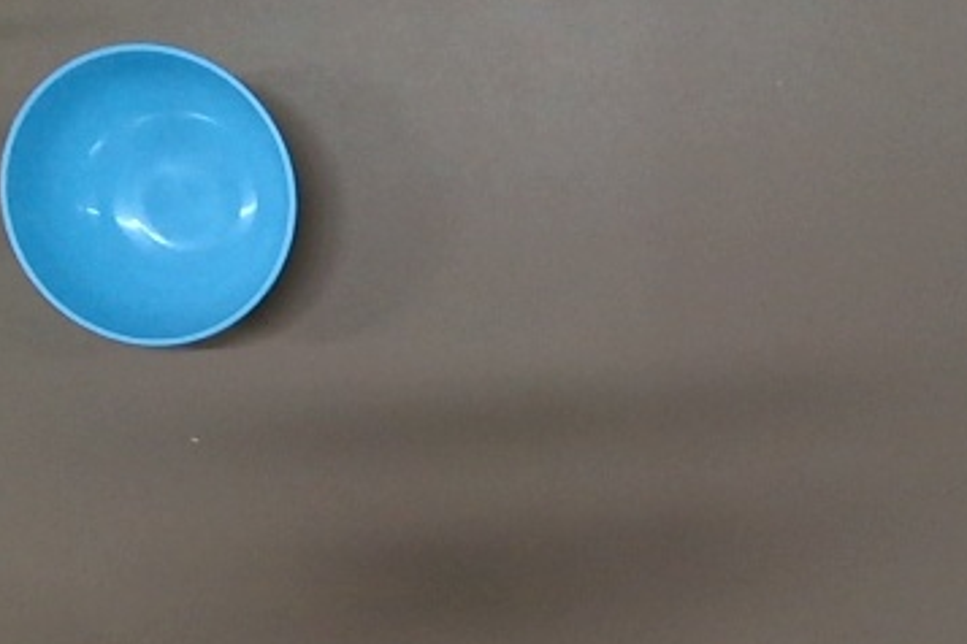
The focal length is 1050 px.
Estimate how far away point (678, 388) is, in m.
0.537
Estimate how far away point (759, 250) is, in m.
0.524
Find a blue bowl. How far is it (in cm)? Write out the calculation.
Pixel: (150, 196)
Edges: (147, 44), (147, 345)
Size in the image = 345 − 44 = 301 px
Physical size ≈ 13.6 cm
Depth = focal length × physical size ÷ size in the image = 1050 × 13.6 ÷ 301 = 47.4 cm
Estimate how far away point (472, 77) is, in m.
0.511
